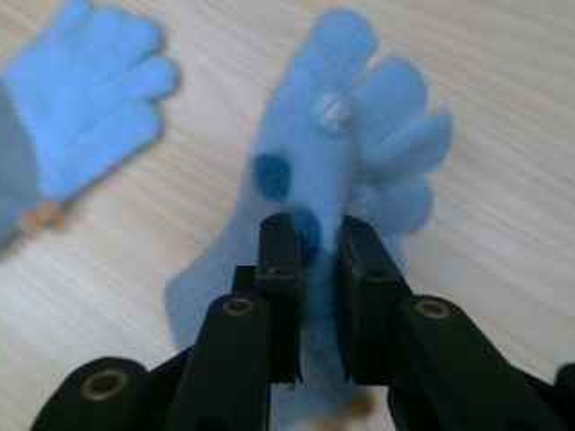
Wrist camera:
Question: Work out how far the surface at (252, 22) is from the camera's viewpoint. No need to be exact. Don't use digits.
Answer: One hundred ninety-seven millimetres.

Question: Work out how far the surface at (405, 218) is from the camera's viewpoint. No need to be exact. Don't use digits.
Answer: One hundred twenty-four millimetres.

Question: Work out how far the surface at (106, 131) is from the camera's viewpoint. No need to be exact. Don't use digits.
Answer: One hundred seventy-six millimetres.

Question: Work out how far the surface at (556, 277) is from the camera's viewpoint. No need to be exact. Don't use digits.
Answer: One hundred seventy-six millimetres.

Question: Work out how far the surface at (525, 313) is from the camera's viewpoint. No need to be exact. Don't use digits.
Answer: One hundred seventy-three millimetres.

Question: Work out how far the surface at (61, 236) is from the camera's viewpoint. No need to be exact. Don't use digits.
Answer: One hundred seventy-eight millimetres.

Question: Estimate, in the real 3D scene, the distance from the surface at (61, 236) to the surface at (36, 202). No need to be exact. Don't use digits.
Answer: Nineteen millimetres.

